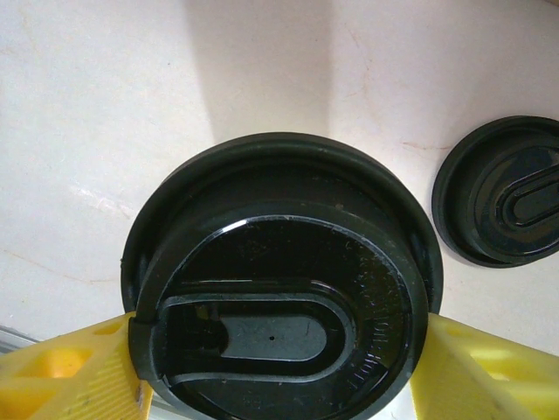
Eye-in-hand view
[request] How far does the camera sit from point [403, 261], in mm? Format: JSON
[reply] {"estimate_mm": 78}
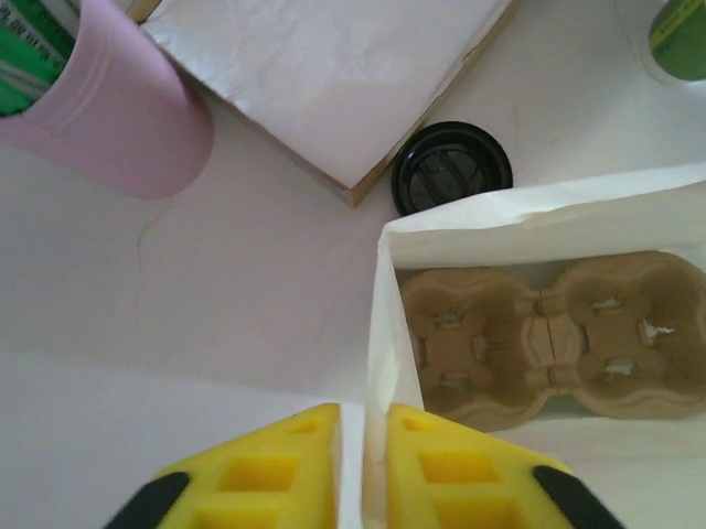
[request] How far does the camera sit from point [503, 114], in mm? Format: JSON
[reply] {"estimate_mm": 344}
